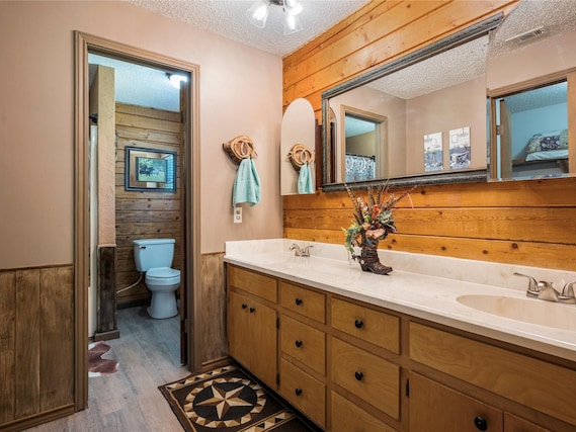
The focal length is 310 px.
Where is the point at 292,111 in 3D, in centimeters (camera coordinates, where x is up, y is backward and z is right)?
(84, -255, 3)

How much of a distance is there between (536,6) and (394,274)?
1.29 meters

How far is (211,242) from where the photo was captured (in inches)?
90.9

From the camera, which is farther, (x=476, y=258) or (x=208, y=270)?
(x=208, y=270)

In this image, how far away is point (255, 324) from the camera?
6.51 ft

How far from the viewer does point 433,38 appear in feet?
5.43

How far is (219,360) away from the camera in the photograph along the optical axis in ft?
7.63

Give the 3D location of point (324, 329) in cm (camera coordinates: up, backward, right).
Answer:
(-53, -148, 17)

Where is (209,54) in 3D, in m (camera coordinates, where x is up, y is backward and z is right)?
(1.19, -2.32, -0.58)

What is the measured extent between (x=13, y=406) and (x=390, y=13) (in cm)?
300

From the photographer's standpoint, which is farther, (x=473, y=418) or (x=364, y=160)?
(x=364, y=160)

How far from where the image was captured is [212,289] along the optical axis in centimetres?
231

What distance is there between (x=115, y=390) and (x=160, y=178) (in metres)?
2.60

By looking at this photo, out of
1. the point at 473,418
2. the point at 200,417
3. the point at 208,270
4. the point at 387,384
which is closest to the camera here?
the point at 473,418

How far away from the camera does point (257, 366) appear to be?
6.46 ft

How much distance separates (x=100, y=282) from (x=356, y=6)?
3.02 m

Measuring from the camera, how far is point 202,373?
7.26 feet

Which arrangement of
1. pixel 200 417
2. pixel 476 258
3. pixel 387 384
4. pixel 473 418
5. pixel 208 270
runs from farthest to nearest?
pixel 208 270 → pixel 200 417 → pixel 476 258 → pixel 387 384 → pixel 473 418

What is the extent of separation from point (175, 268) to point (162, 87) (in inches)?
84.0

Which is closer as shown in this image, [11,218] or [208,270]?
[11,218]

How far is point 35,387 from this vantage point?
5.63ft

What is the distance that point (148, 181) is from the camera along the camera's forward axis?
12.9 ft

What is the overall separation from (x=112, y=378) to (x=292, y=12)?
8.66 ft
